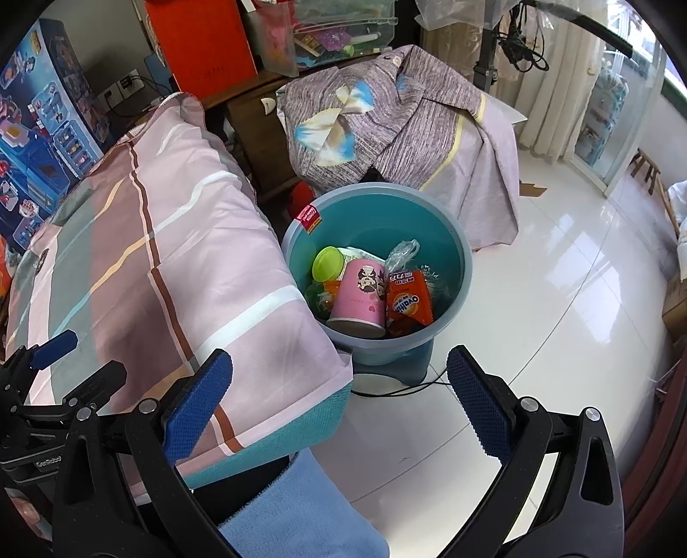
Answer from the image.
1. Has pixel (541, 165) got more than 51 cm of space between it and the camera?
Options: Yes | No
Yes
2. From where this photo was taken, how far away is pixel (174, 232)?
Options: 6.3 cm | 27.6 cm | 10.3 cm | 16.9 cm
27.6 cm
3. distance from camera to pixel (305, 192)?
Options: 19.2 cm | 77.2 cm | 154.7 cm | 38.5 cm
77.2 cm
